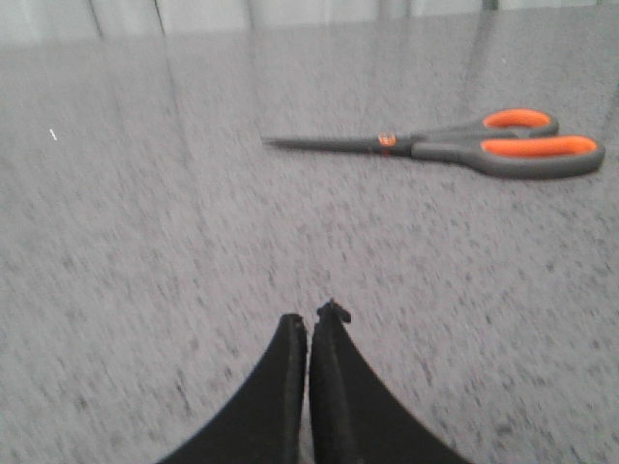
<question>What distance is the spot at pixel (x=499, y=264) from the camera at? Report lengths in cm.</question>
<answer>20.8 cm</answer>
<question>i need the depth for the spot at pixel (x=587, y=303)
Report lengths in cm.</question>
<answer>18.7 cm</answer>
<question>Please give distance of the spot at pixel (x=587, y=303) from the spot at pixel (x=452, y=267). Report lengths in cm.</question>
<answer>5.2 cm</answer>
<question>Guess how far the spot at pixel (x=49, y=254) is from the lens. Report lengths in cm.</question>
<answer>22.8 cm</answer>
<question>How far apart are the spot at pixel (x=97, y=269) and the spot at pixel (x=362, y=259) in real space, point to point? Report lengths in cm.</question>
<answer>12.0 cm</answer>
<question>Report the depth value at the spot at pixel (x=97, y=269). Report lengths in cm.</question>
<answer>21.7 cm</answer>
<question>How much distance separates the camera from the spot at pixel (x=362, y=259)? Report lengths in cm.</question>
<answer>21.5 cm</answer>
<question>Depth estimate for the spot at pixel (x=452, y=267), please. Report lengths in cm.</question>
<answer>20.8 cm</answer>
